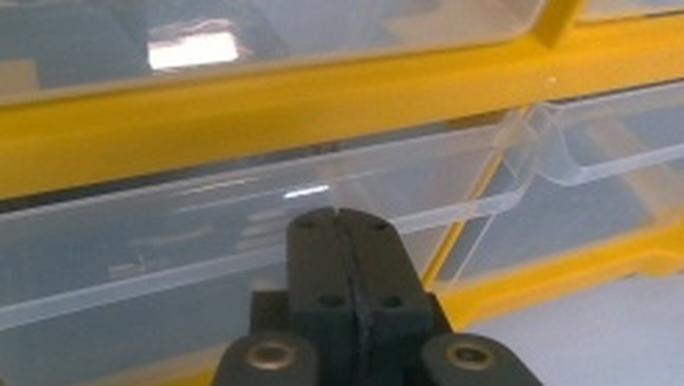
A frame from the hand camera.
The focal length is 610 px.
Tell me the distance from the viewpoint to the spot at pixel (365, 312).
1) 2.5cm
2) 4.4cm
3) 7.9cm
3)
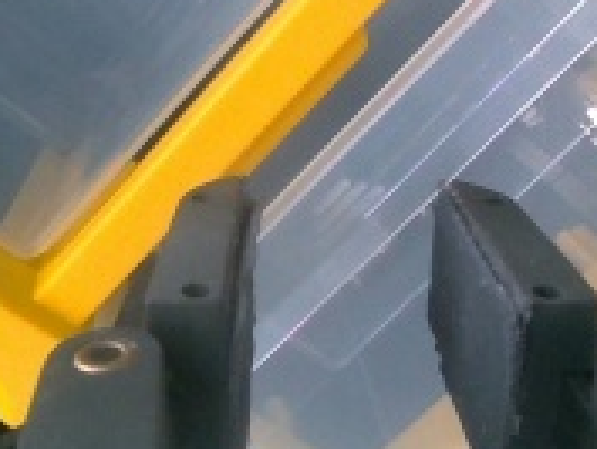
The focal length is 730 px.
Tell me the distance from the viewpoint to the spot at pixel (183, 72).
1) 8.6cm
2) 13.5cm
2)
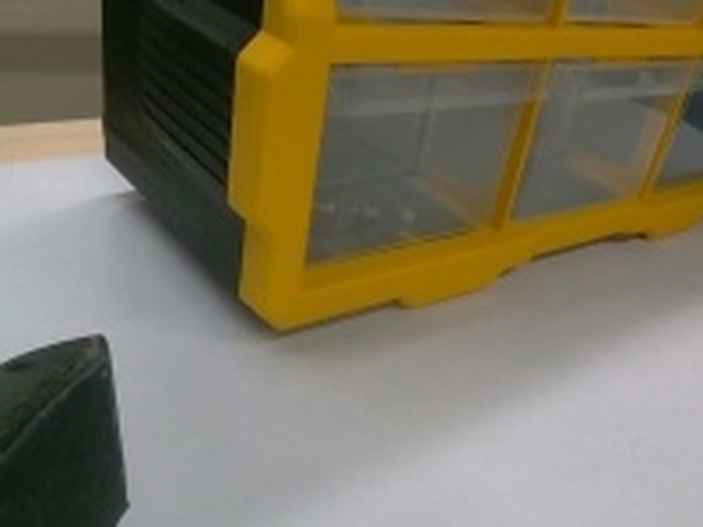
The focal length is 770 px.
Tell me the distance from the viewpoint to the spot at pixel (82, 384).
1) 7.5cm
2) 4.4cm
1)
